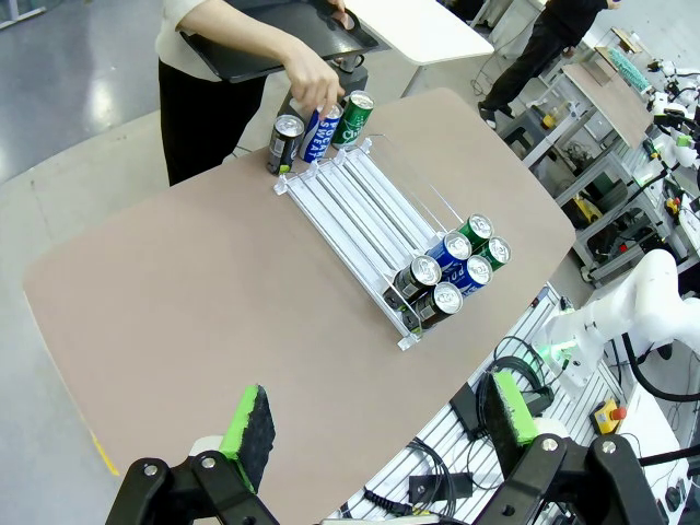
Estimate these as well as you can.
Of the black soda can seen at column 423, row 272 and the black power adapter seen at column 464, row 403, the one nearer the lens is the black soda can.
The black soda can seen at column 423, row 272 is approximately 4.6 centimetres in width.
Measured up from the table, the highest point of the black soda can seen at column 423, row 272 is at 12.9 centimetres.
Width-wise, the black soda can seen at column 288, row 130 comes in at 5.1 centimetres.
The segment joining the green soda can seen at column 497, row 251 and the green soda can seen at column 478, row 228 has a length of 5.1 centimetres.
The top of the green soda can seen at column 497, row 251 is 14.7 centimetres above the table.
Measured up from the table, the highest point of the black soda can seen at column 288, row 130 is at 11.6 centimetres.
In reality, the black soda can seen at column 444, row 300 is 4.9 centimetres wide.
